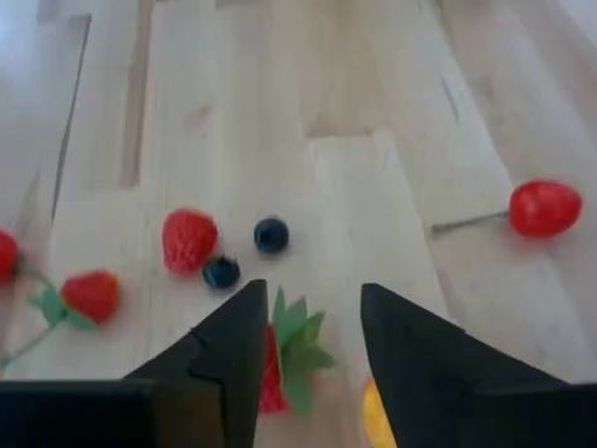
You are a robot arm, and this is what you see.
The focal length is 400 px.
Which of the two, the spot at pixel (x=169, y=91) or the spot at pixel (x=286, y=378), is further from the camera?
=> The spot at pixel (x=169, y=91)
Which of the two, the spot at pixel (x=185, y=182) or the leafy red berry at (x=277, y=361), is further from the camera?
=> The spot at pixel (x=185, y=182)
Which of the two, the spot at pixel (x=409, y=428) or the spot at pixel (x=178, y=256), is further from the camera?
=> The spot at pixel (x=178, y=256)
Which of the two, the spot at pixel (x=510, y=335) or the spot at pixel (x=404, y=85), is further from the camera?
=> The spot at pixel (x=404, y=85)
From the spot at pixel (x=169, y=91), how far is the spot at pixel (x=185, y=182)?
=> 6.8 cm
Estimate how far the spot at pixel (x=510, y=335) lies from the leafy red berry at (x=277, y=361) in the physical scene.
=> 8.9 cm
